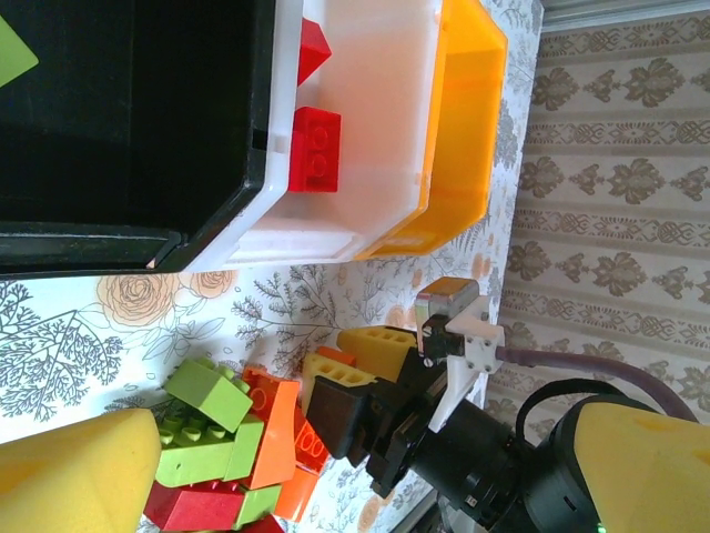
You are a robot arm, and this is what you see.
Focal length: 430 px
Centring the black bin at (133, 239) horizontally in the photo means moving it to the right.
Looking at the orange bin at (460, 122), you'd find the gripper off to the left in this shot.
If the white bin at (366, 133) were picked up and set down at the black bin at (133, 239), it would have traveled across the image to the left.
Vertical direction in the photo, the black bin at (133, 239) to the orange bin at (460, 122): up.
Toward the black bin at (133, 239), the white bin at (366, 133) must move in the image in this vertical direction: down.
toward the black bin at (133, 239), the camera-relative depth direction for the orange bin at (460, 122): closer
